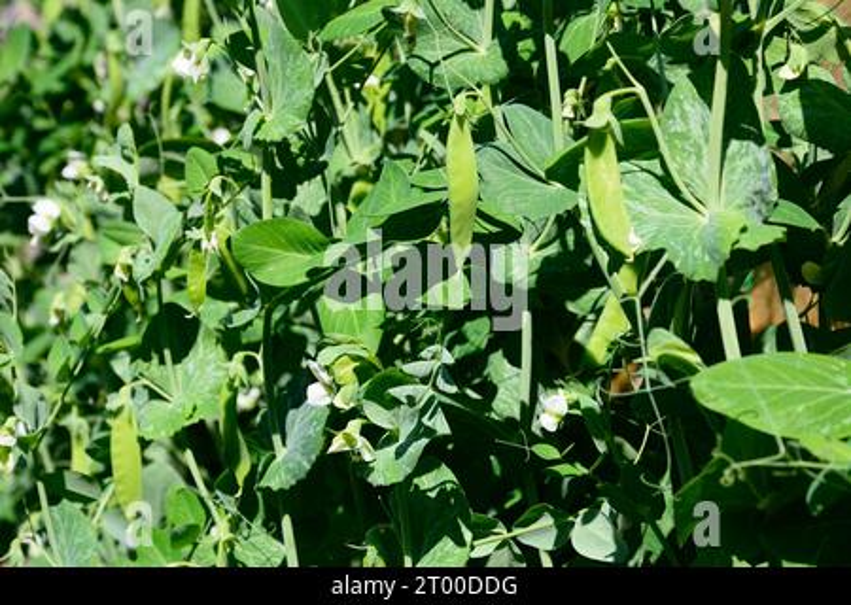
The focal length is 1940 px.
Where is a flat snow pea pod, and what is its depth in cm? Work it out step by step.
Position in the image: (462, 180)
Edges: (462, 93), (462, 261)
Span in pixels = 261 - 93 = 168 px
Physical span ≈ 7.1 cm
Depth = focal length · physical span / span in pixels = 1940 · 7.1 / 168 = 82.0 cm
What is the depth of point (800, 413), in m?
0.73
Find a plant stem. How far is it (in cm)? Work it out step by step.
Position in the image: (526, 365)
Edges: (526, 311), (528, 424)
Span in pixels = √((528 - 526)² + (424 - 311)²) = 113 px
Physical span ≈ 5.0 cm
Depth = focal length · physical span / span in pixels = 1940 · 5.0 / 113 = 85.8 cm
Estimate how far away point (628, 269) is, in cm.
82.1
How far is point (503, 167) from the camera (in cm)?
85.4
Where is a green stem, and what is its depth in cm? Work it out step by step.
Position in the image: (269, 380)
Edges: (267, 305), (277, 456)
Span in pixels = √((277 - 267)² + (456 - 305)²) = 151 px
Physical span ≈ 7.3 cm
Depth = focal length · physical span / span in pixels = 1940 · 7.3 / 151 = 93.8 cm
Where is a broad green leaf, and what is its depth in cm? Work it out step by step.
Position in the image: (284, 78)
Edges: (277, 12), (290, 135)
Span in pixels = √((290 - 277)² + (135 - 12)²) = 124 px
Physical span ≈ 5.7 cm
Depth = focal length · physical span / span in pixels = 1940 · 5.7 / 124 = 89.2 cm
